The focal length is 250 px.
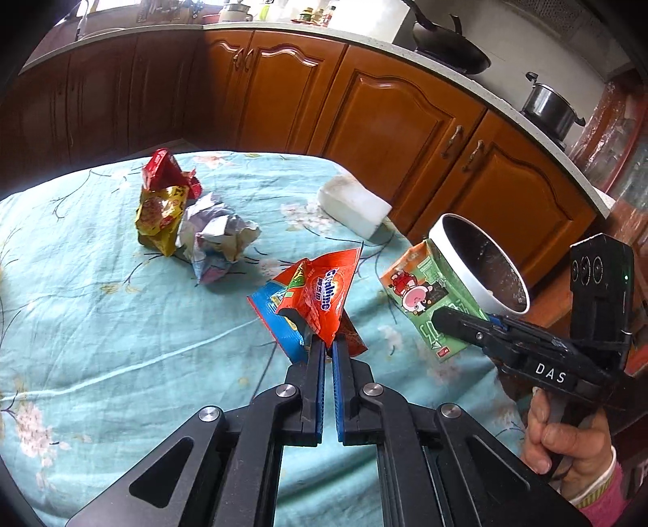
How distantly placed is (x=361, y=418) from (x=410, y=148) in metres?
0.752

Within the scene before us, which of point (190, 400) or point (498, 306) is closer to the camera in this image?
point (190, 400)

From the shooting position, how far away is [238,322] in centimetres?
17.4

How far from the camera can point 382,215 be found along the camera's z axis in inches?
10.98

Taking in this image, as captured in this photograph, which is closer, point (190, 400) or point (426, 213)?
point (190, 400)

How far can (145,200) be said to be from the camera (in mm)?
158

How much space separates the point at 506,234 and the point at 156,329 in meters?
0.828

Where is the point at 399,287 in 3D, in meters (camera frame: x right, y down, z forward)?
(0.052, 0.007, 0.180)

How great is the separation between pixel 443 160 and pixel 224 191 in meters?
0.614

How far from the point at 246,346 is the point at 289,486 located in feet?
0.328

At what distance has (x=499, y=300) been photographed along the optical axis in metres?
0.379

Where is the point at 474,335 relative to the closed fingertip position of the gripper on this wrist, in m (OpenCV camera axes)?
(0.094, 0.002, 0.008)

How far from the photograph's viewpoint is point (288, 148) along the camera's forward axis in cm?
86.2

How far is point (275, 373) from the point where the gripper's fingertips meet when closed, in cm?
5.5

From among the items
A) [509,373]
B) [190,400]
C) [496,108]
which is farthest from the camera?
[496,108]

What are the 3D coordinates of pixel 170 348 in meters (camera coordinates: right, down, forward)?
(-0.108, 0.048, 0.141)

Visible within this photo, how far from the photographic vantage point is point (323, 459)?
127 millimetres

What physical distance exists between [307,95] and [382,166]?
370mm

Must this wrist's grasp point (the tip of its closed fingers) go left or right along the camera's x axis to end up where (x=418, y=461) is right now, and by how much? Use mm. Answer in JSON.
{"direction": "right", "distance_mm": 21}

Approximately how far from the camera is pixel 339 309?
117 mm

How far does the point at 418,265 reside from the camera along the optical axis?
172 millimetres

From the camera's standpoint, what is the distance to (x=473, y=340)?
5.49 inches

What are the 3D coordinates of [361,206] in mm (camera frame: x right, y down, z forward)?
(37, -80, 275)

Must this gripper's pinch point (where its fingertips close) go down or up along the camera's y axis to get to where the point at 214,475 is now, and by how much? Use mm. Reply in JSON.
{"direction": "down", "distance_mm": 17}

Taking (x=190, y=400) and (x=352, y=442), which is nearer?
(x=352, y=442)

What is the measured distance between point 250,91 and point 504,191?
1.000 metres

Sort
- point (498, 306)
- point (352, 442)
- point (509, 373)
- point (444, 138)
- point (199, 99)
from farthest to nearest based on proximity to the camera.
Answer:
point (199, 99)
point (444, 138)
point (498, 306)
point (509, 373)
point (352, 442)
